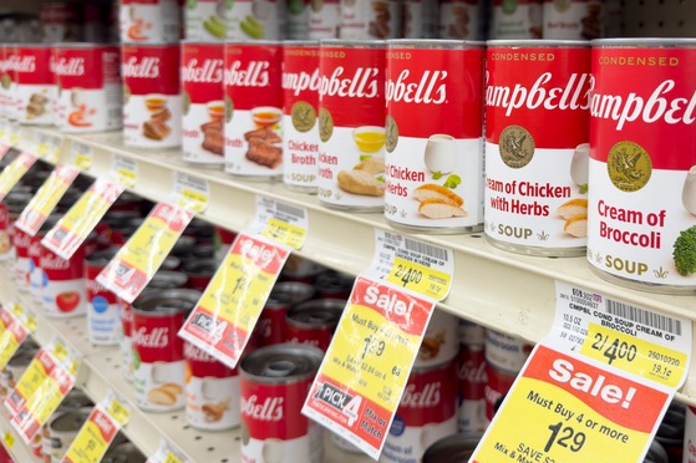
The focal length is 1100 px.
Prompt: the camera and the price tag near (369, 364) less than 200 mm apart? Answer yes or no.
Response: no

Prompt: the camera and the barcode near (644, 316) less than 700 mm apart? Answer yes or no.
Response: yes

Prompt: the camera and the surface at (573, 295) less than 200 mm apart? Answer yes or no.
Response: no

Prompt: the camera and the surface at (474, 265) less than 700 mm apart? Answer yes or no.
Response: yes

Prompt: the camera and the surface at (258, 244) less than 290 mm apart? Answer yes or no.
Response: no

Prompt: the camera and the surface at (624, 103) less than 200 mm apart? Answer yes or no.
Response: no

